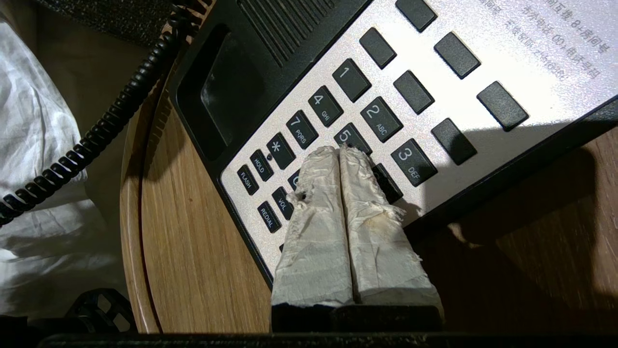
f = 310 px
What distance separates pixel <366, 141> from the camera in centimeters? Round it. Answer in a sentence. It's about 12cm away.
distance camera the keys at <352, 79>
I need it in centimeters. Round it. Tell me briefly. 12cm or so.
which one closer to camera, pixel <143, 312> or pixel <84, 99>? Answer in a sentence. Pixel <143, 312> is in front.
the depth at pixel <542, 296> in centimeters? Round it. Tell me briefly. Depth: 13cm.
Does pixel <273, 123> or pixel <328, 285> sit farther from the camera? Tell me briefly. Probably pixel <273, 123>.
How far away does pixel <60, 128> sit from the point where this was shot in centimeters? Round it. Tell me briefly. About 35cm from the camera.
